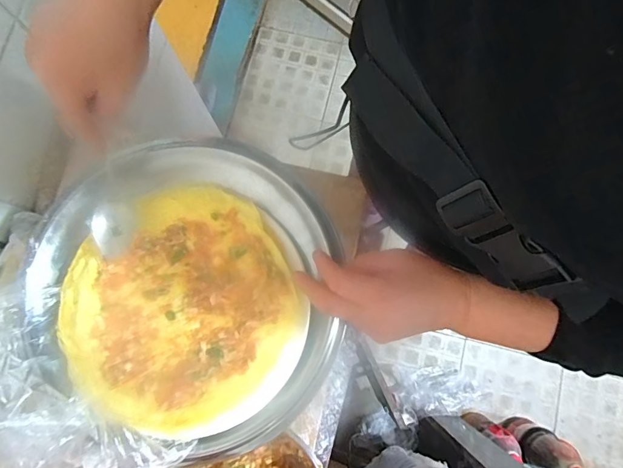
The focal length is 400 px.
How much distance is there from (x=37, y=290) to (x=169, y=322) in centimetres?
13.0

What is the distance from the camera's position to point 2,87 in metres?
0.504

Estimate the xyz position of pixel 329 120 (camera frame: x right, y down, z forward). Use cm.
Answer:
(6.0, -37.9, 134.0)

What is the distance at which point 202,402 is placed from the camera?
363 mm

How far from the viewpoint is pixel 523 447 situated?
3.328 ft

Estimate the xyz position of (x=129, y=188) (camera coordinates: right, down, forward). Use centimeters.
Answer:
(-19.1, -4.7, 42.2)

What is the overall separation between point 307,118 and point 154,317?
1.080 meters

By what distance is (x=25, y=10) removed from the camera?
46.1cm

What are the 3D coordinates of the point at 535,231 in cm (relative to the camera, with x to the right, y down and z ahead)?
(12.9, -0.1, 23.2)

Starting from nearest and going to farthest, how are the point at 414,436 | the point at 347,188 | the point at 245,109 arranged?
the point at 347,188 → the point at 414,436 → the point at 245,109

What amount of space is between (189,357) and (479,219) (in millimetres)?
285

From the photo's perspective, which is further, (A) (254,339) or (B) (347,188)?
(B) (347,188)

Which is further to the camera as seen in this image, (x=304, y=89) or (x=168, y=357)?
(x=304, y=89)

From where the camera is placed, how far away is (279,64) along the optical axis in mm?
1380

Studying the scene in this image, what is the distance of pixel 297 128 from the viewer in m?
1.348

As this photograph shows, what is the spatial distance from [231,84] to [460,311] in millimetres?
1248

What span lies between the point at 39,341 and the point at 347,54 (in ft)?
4.232

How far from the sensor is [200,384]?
37.1cm

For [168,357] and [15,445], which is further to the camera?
[168,357]

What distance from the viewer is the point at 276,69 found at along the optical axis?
1.380 meters

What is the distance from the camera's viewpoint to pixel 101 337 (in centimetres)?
37.7

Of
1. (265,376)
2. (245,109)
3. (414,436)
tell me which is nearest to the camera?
(265,376)

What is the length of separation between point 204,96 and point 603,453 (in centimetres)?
162.8
